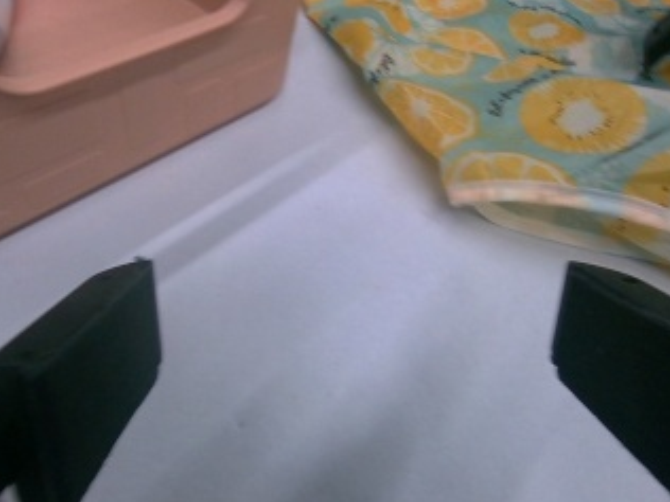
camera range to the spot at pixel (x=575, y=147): 7.7 in
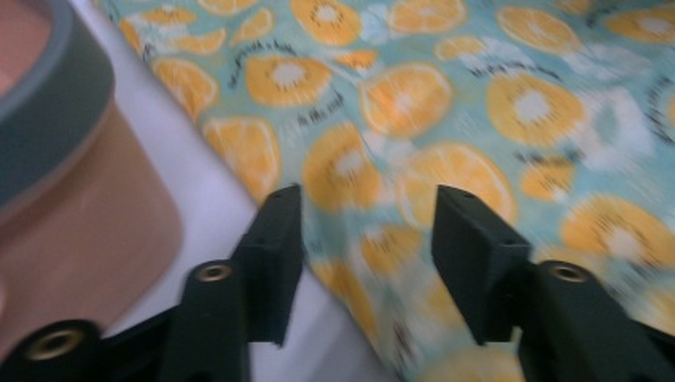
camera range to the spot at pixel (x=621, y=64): 7.8 in
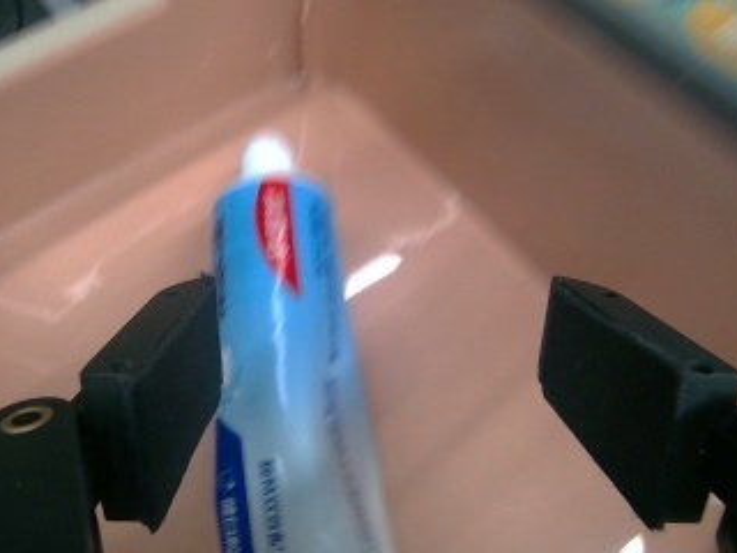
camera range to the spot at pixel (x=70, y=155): 6.7 in
